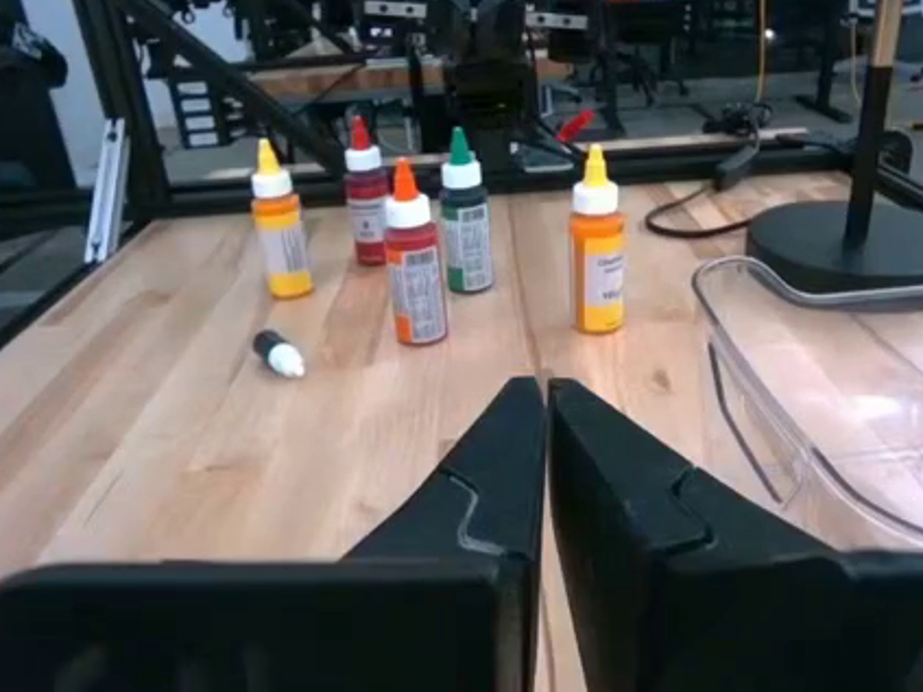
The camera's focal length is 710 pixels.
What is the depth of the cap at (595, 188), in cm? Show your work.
Physical span ≈ 4.3 cm
Opposite edges: (595, 145), (595, 215)
Span in the image = 215 − 145 = 70 px
Depth = focal length × physical span / span in the image = 710 × 4.3 / 70 = 43.6 cm
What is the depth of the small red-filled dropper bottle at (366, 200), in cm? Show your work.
Physical span ≈ 11.2 cm
Opposite edges: (366, 125), (366, 263)
Span in the image = 263 − 125 = 138 px
Depth = focal length × physical span / span in the image = 710 × 11.2 / 138 = 57.6 cm
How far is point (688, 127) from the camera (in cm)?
420.5
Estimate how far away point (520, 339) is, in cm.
46.8
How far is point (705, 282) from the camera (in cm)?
52.2
